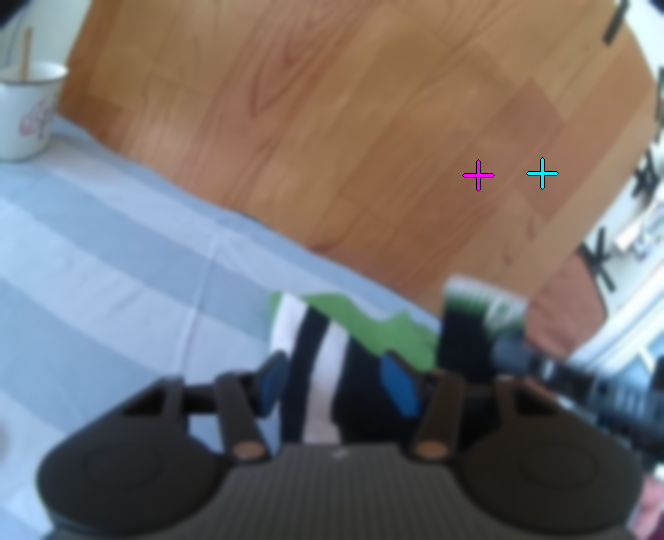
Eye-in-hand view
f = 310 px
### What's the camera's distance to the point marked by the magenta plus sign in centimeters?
32.2 centimeters

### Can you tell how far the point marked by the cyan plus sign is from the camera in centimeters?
31.5 centimeters

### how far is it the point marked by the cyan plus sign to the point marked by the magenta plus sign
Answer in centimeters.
9.8 centimeters

